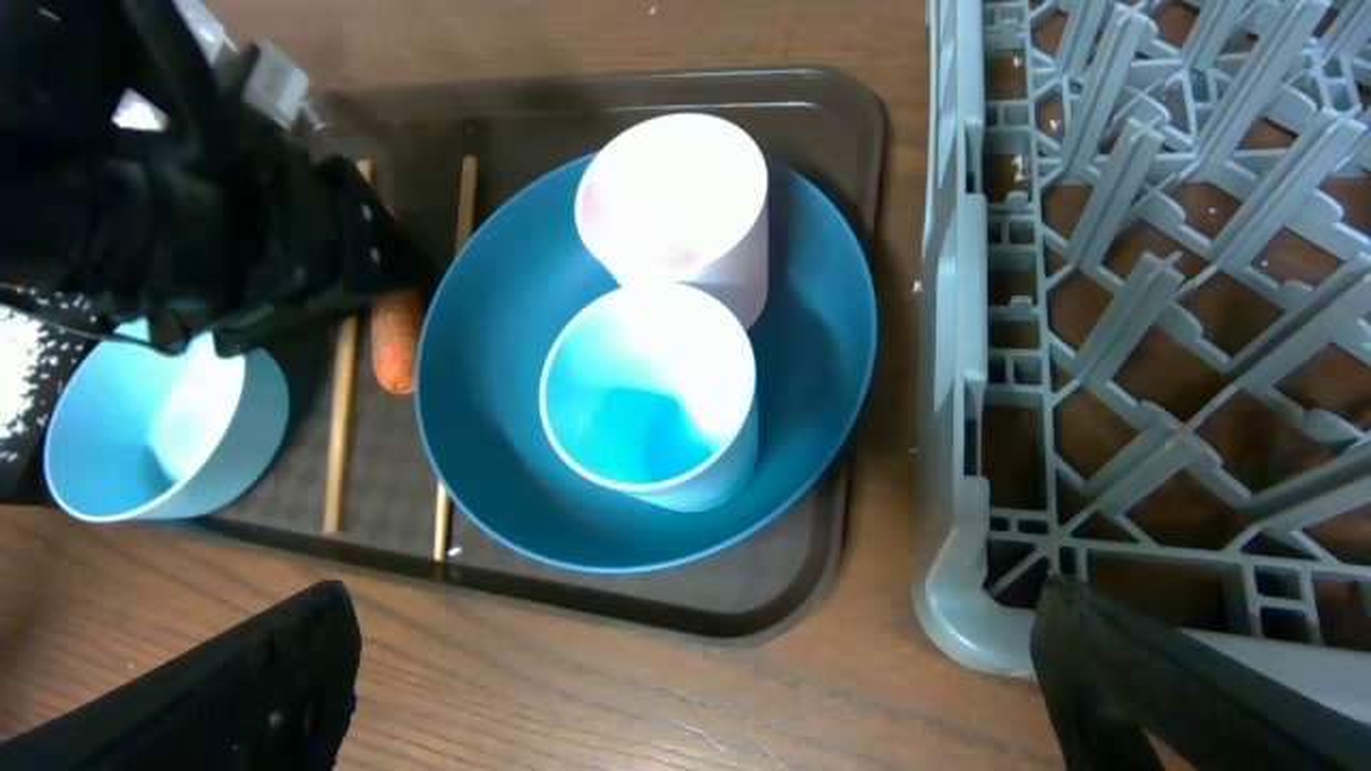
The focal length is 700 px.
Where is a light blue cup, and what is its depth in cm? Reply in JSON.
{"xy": [168, 420], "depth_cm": 39.5}
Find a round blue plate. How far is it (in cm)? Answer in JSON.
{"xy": [525, 277], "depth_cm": 34.6}
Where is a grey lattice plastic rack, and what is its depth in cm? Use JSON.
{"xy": [1106, 502], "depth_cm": 25.1}
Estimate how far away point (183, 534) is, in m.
0.370
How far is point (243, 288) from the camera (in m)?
0.282
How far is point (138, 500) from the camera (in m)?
0.364
